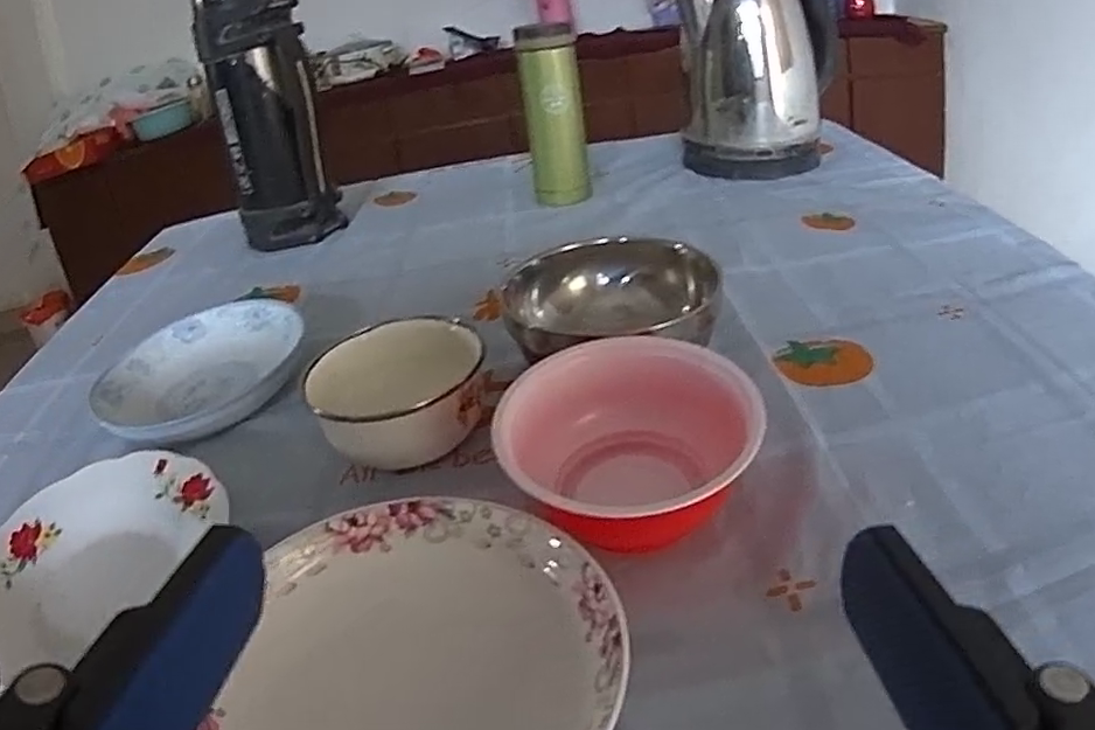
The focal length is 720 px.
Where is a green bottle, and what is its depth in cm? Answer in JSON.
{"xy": [546, 46], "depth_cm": 66.2}
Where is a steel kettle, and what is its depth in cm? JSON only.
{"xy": [754, 14], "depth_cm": 67.3}
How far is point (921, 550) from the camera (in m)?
0.271
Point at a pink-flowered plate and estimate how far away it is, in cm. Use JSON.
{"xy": [430, 678], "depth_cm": 25.3}
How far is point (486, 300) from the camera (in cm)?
55.6
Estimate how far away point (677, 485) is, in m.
0.336
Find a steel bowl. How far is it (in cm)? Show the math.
Position in the image: (605, 287)
Edges: (502, 306), (721, 285)
Span in the image = sqrt((721 - 502)^2 + (306 - 285)^2) = 220 px
Actual span: about 12.7 cm
Distance = focal length * actual span / span in the image = 720 * 12.7 / 220 = 41.6 cm
